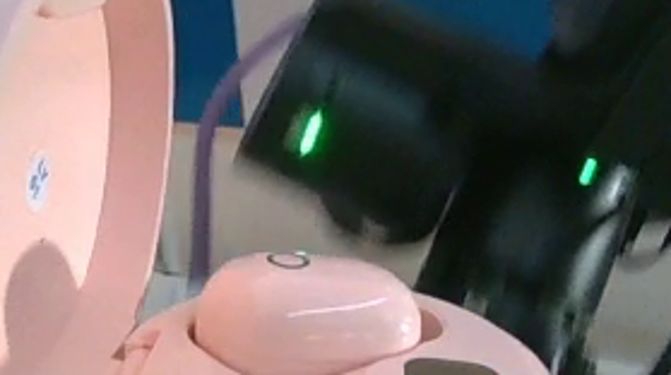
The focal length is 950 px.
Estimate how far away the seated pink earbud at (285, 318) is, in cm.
8.9
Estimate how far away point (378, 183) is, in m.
0.29
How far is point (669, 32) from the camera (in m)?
0.25
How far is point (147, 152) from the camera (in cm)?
9.7
